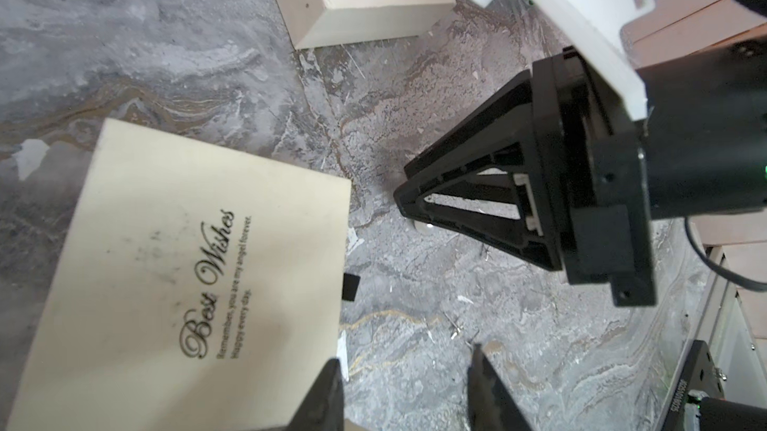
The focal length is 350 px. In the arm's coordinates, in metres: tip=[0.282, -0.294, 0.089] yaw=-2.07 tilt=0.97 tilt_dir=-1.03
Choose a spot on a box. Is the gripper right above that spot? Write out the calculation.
Box: at (172, 283)
Going straight down, the gripper lands at: (342, 351)
Error right in the picture ≈ -0.054 m
Error up in the picture ≈ 0.020 m
Picture right, in the arm's axes = (cos(yaw), sin(yaw)) = (cos(-2.07), sin(-2.07)) = (-0.479, -0.878)
Picture up, in the arm's axes = (-sin(yaw), cos(yaw)) = (0.878, -0.479)
Move = error right × picture right + error up × picture up = -0.054 × (-0.479, -0.878) + 0.020 × (0.878, -0.479) = (0.043, 0.038) m
Target = tip + move = (0.282, -0.294) + (0.043, 0.038) = (0.325, -0.256) m
Length of the move = √(0.043² + 0.038²) = 0.057 m
Lined up (within 0.02 m)? 0.057 ≥ 0.02, so no
